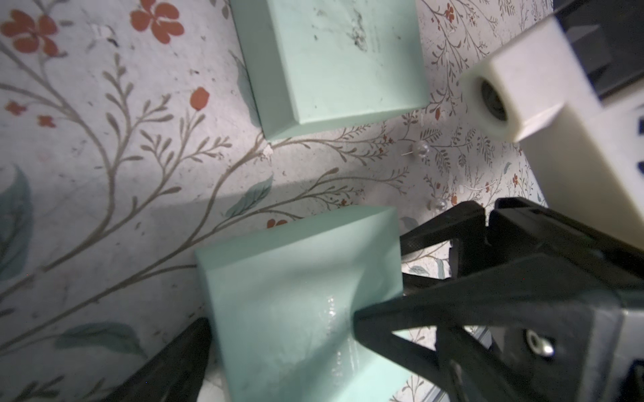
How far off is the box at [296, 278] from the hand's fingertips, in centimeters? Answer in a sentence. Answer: It's 2.8 cm.
